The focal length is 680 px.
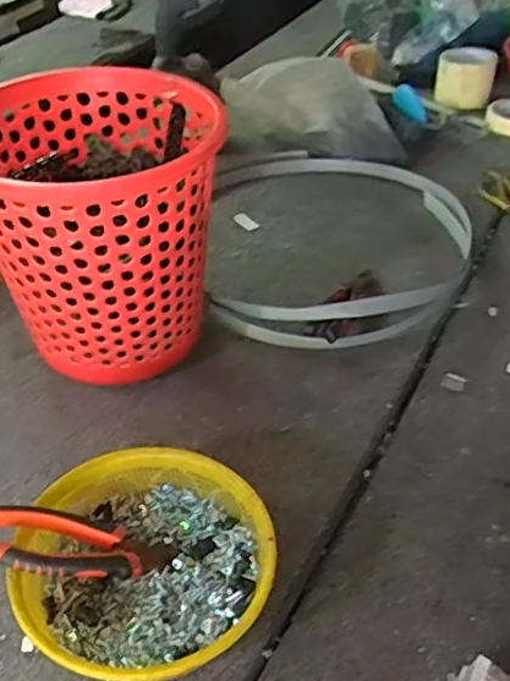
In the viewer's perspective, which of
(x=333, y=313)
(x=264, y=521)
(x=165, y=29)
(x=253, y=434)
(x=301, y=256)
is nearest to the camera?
(x=264, y=521)

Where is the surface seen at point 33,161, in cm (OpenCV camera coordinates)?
(-22.9, -18.2, 71.9)

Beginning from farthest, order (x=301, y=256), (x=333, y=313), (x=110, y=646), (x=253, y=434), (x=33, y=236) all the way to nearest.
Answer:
(x=301, y=256), (x=333, y=313), (x=253, y=434), (x=33, y=236), (x=110, y=646)

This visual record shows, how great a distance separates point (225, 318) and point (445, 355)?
0.812ft

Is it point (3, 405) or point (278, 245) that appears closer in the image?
point (3, 405)

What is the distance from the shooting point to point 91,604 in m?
0.500

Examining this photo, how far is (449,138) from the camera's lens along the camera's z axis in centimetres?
113.5

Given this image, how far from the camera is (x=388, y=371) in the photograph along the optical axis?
2.432 feet

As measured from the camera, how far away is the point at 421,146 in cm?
108.1

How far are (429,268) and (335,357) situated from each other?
8.35 inches

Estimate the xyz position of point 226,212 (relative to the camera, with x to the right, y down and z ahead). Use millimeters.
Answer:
(-41, -178, 984)

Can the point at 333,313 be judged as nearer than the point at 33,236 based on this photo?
No

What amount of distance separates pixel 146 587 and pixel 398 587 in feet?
0.674

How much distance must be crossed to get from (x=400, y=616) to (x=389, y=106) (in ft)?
2.782

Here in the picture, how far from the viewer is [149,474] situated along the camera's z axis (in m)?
0.572

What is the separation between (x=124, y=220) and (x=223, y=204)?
442 millimetres

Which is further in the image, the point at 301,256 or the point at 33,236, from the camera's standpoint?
the point at 301,256

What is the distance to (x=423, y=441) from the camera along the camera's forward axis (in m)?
0.667

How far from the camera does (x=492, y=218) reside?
3.189ft

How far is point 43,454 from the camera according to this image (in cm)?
64.3

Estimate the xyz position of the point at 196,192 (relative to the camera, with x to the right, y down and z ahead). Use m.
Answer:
(-0.052, -0.128, 0.612)

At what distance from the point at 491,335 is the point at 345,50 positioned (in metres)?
0.805

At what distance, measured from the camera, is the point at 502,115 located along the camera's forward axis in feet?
3.902
